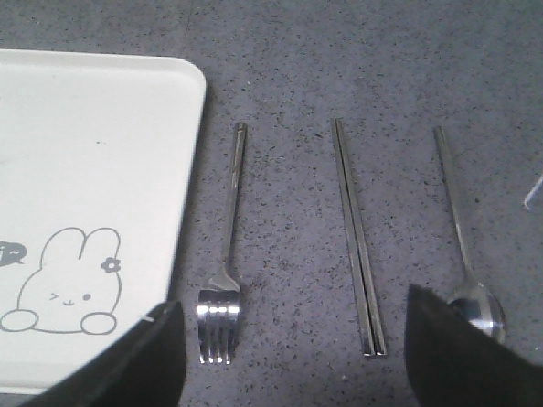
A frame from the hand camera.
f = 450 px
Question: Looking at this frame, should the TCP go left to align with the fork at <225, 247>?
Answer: Yes.

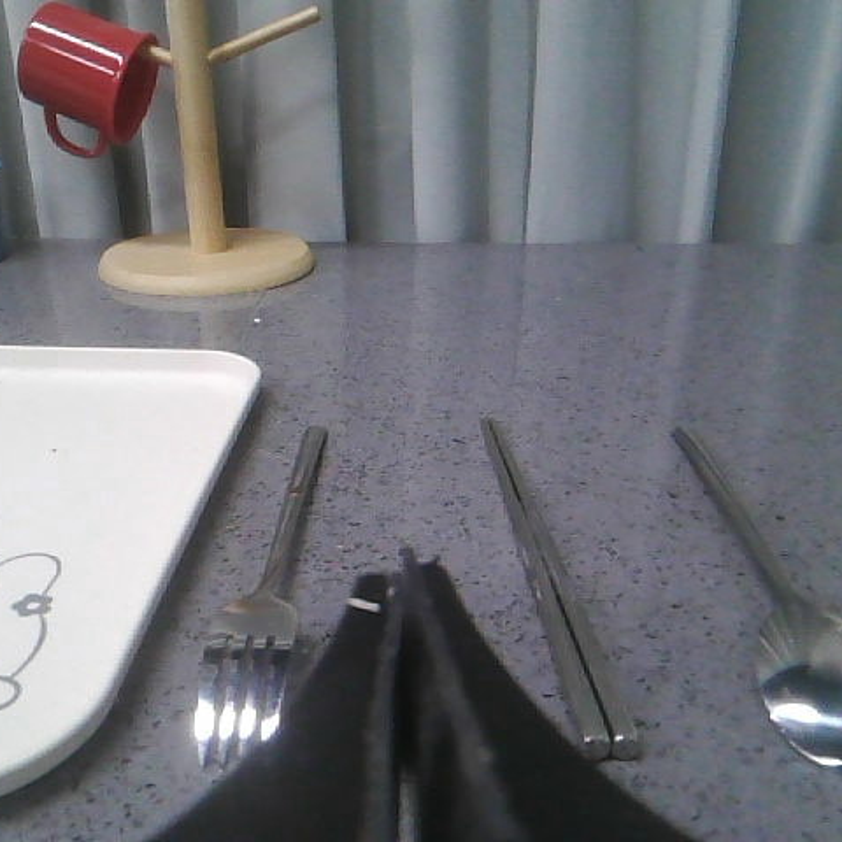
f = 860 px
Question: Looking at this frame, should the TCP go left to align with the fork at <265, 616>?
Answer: Yes.

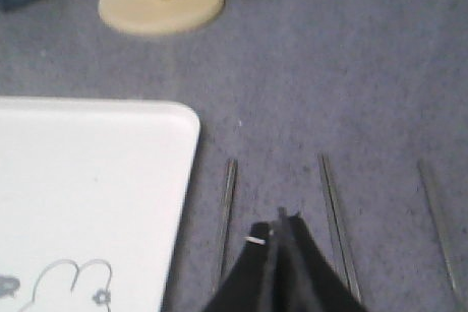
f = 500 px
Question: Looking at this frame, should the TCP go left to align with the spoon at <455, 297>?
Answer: No.

